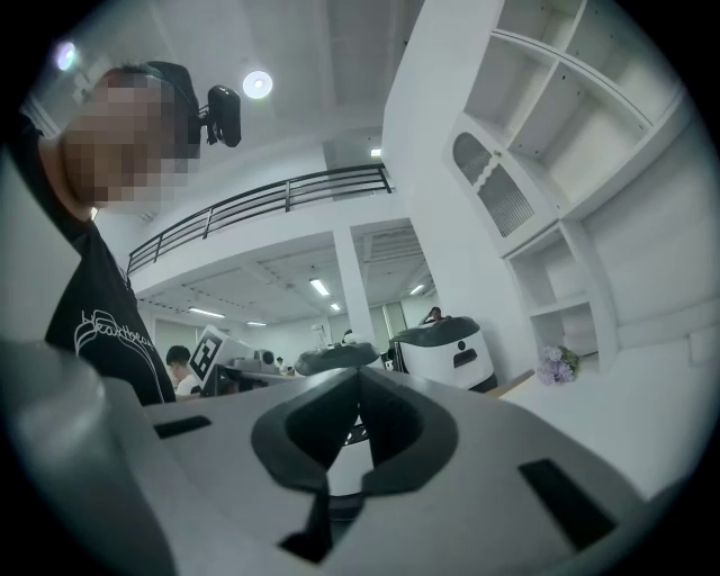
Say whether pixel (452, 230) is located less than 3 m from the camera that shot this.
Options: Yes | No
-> Yes
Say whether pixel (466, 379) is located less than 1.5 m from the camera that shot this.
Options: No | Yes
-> Yes
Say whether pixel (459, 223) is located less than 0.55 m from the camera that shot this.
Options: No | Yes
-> No
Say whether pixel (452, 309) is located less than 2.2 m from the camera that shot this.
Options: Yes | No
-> Yes
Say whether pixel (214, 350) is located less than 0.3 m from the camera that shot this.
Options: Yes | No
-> Yes
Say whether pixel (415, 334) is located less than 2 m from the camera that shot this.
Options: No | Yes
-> Yes
